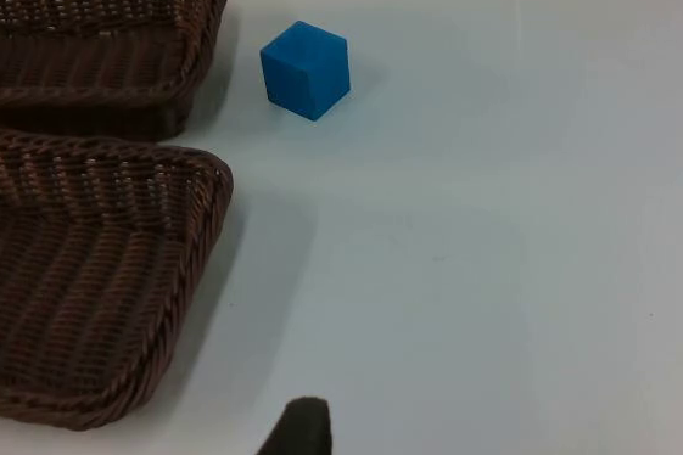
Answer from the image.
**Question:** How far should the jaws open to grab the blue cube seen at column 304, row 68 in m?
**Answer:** 0.08 meters

